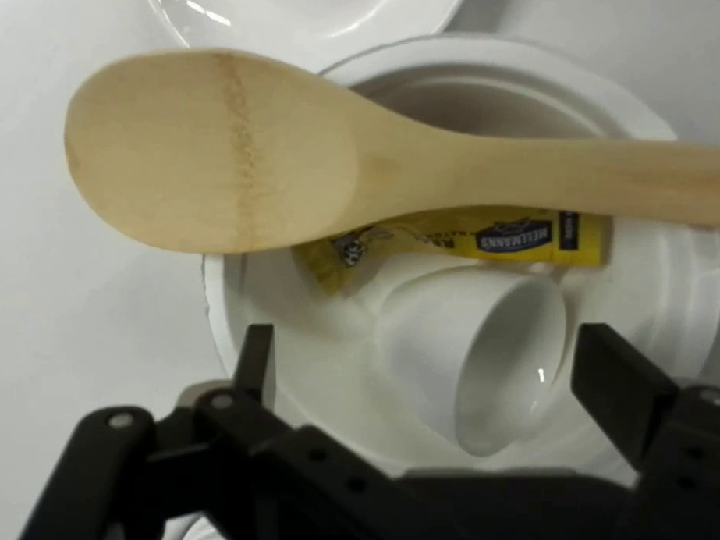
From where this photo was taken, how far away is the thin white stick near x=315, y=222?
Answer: This photo doesn't show any thin white stick.
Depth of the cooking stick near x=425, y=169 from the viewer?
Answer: Around 14.8 cm.
